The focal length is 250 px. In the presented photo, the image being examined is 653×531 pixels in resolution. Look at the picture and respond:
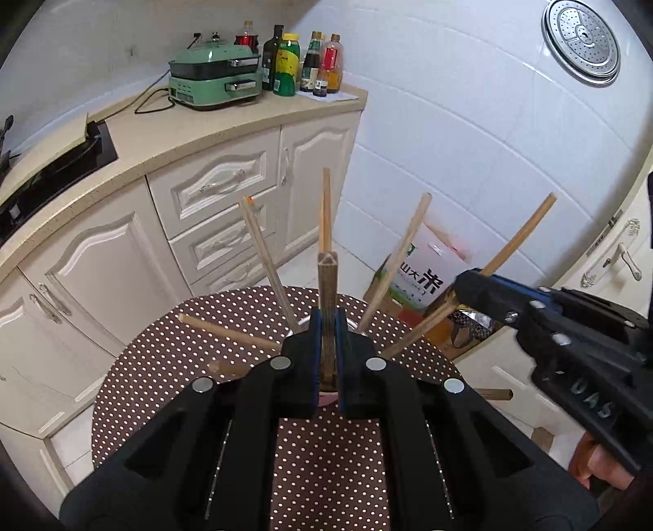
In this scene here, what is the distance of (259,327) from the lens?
1.052 feet

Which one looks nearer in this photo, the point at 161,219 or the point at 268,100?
the point at 161,219

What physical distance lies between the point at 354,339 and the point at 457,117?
85.5 cm

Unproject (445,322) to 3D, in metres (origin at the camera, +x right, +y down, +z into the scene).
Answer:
(0.443, 0.267, 0.855)

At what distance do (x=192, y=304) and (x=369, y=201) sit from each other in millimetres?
932

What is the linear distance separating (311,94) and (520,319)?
0.942 meters

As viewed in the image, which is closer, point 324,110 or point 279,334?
point 279,334

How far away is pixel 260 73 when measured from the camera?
1.943ft

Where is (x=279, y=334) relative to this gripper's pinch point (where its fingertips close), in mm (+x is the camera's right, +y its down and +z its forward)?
(-64, 75, 189)

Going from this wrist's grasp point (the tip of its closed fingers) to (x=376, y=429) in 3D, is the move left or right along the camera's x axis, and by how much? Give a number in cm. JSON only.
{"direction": "right", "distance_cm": 6.1}

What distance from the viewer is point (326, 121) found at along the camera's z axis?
783 millimetres

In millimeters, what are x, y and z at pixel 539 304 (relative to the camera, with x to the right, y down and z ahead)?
(90, 22, 77)

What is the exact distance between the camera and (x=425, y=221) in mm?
962

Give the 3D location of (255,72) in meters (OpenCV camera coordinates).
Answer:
(-0.208, -0.517, 0.573)

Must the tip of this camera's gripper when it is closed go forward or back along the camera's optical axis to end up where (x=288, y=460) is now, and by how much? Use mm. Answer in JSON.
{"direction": "forward", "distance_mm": 82}

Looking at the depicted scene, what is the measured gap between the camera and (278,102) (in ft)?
2.255

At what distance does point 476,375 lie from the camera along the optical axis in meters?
0.854

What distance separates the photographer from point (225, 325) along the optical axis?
1.029 ft

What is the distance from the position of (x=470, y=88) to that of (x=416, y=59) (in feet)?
0.692

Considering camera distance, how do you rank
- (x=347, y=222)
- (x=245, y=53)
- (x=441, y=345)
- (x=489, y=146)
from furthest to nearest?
(x=347, y=222)
(x=441, y=345)
(x=489, y=146)
(x=245, y=53)

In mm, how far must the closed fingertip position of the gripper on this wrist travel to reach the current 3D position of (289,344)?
39

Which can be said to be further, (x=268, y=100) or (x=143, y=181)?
(x=268, y=100)

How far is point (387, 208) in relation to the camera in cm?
106.4

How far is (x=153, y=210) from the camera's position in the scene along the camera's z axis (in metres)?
0.493

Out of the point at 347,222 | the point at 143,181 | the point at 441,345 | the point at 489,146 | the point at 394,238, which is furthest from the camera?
the point at 347,222

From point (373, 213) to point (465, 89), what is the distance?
0.679m

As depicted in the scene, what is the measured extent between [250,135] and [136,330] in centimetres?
72.0
